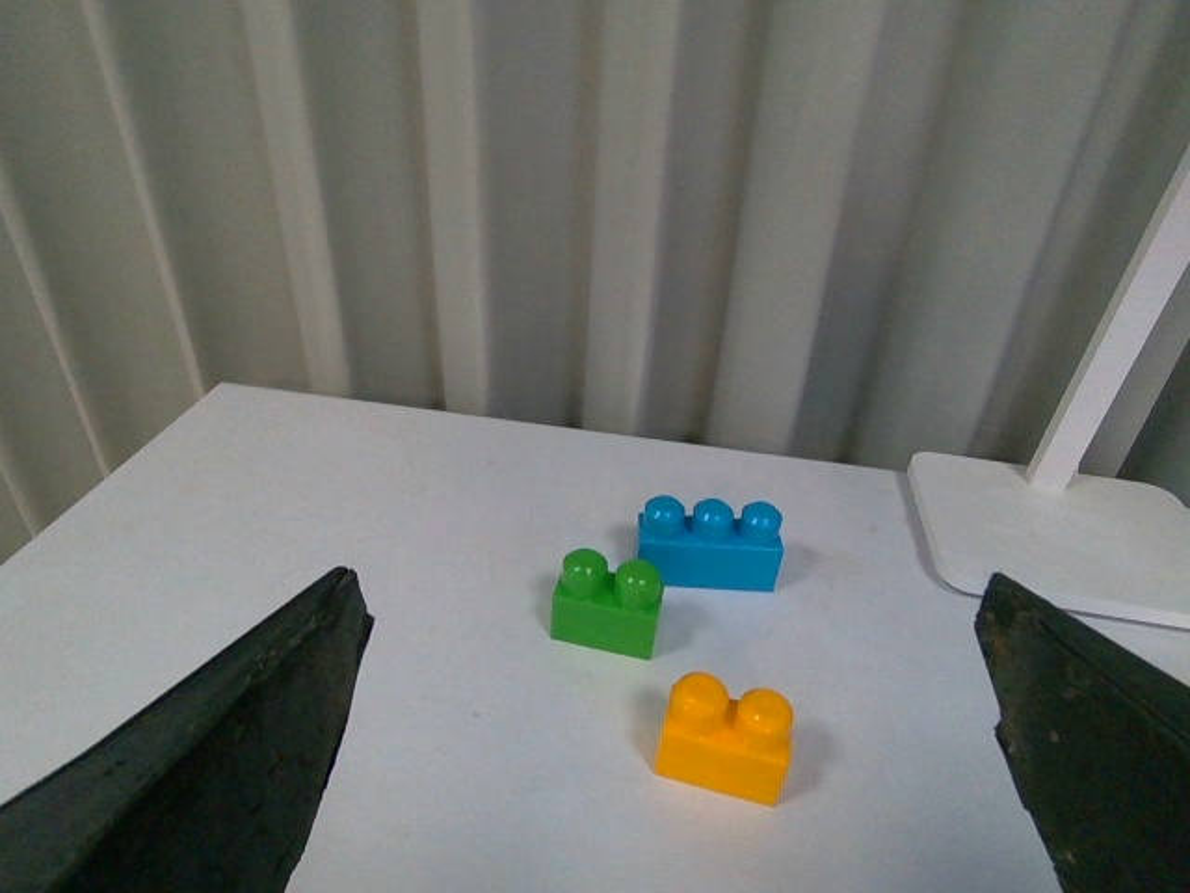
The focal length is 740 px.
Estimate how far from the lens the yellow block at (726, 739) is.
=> 36.1 cm
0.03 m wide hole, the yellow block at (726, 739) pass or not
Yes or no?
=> no
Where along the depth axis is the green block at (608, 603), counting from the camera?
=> 43.6 cm
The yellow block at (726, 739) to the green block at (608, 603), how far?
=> 10.7 cm
